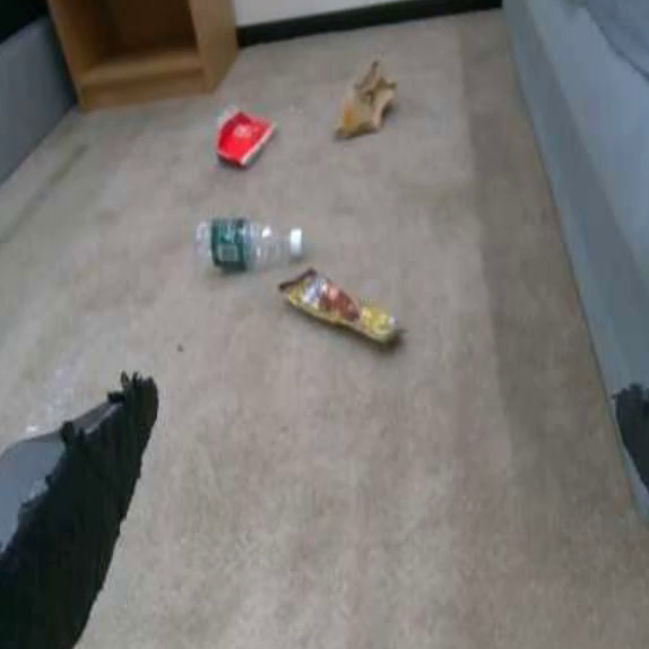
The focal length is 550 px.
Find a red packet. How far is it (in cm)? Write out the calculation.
Pixel: (243, 132)
Edges: (217, 131), (263, 146)
Span in the image = √((263 - 217)² + (146 - 131)²) = 48 px
Actual span ≈ 10.2 cm
Depth = focal length · actual span / span in the image = 550 · 10.2 / 48 = 116.9 cm
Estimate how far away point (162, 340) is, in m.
0.824
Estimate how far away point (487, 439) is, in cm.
61.9
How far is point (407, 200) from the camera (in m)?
0.981
